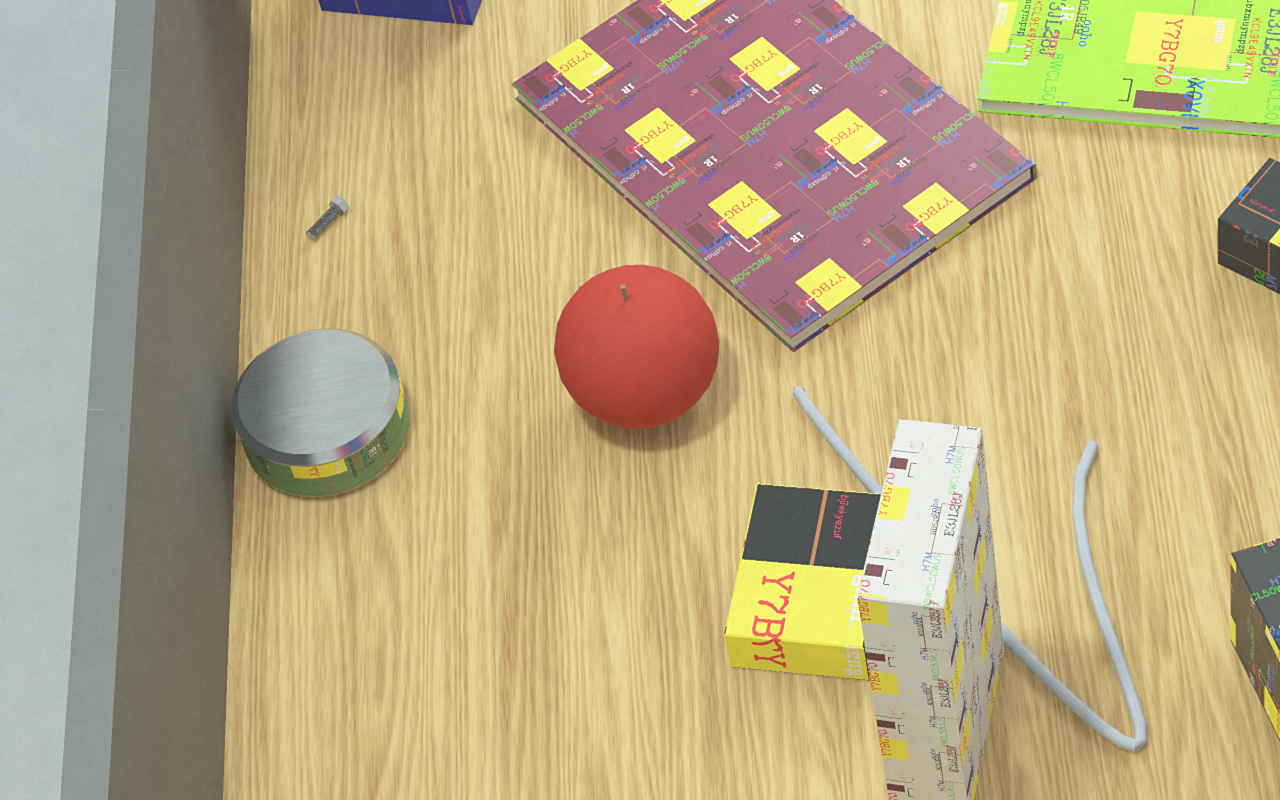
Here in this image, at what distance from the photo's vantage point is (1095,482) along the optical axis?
1624 mm

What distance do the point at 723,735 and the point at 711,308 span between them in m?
0.252

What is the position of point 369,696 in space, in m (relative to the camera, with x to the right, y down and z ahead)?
(-0.128, 0.141, 1.608)

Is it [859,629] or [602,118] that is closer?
[859,629]

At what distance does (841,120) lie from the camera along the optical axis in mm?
1767

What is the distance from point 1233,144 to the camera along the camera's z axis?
5.700 feet

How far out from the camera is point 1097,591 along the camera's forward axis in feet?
5.185

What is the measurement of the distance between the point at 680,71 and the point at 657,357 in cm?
23.5

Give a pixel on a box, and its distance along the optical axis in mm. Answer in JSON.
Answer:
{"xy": [802, 582], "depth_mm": 1578}

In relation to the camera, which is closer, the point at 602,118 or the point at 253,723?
the point at 253,723

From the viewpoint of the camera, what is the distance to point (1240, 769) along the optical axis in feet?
4.990

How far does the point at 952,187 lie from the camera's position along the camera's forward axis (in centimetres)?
173.0

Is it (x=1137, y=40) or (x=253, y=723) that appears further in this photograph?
(x=1137, y=40)

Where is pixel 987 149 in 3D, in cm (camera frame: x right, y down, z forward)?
(17.9, -12.9, 174.1)

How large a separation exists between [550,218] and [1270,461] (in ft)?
1.311

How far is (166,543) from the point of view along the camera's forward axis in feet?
5.026

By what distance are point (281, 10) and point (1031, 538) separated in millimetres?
554

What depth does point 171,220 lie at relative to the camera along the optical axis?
5.322 ft
